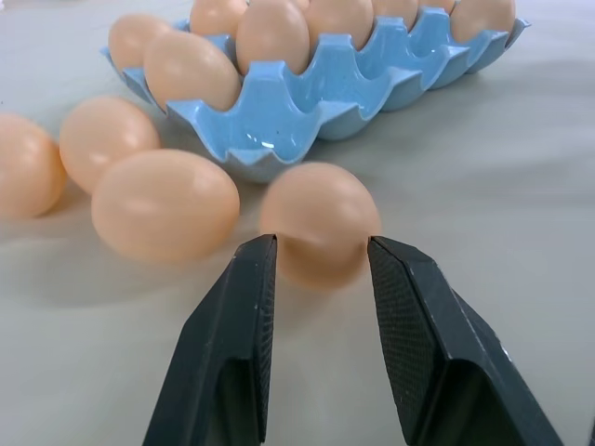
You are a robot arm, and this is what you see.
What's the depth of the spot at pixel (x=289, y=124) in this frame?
That's 172 mm.
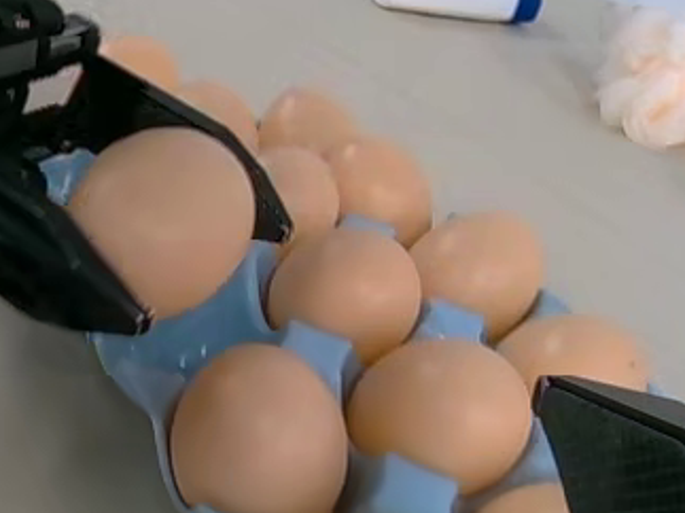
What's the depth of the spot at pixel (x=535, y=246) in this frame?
That's 289 mm.
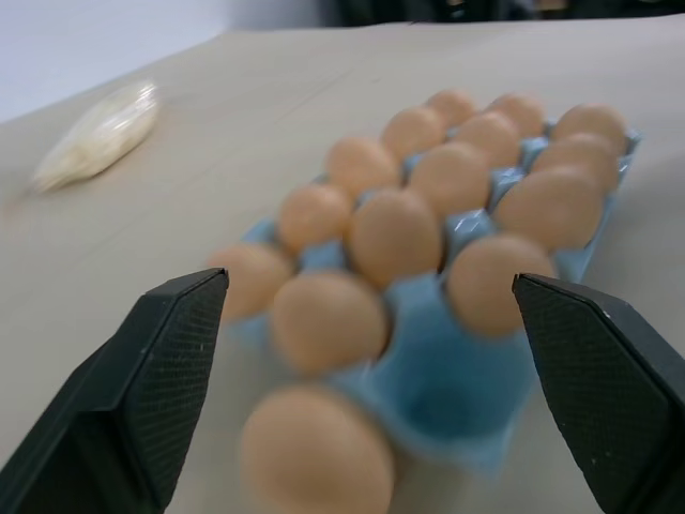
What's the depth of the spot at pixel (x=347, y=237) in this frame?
That's 182 mm.
